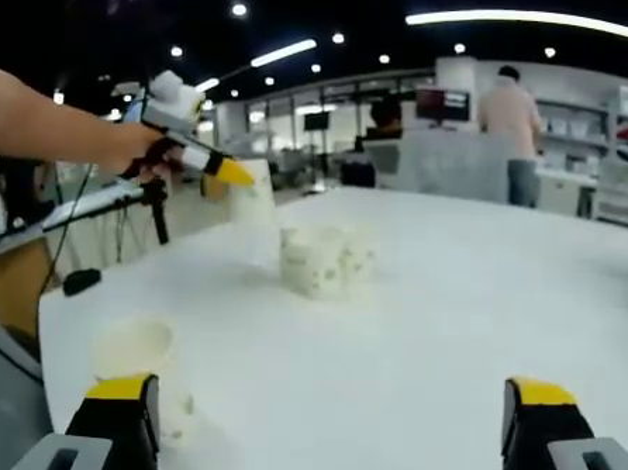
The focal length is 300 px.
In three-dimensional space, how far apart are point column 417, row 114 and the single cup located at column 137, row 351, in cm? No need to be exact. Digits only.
311
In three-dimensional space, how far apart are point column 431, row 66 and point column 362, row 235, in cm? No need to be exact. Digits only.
590
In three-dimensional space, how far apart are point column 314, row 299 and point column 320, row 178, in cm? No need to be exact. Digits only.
573
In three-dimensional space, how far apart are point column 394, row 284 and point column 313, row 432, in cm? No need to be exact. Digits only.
28
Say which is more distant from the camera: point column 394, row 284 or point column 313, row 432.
point column 394, row 284
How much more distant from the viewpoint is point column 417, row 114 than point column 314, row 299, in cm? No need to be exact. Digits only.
233
